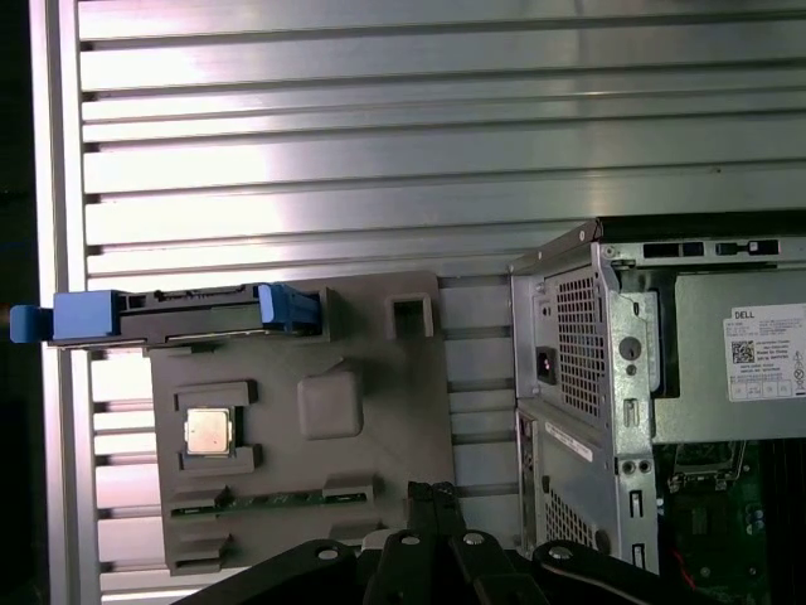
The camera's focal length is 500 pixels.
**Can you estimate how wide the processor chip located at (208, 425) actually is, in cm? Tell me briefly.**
It's about 3.3 cm across.

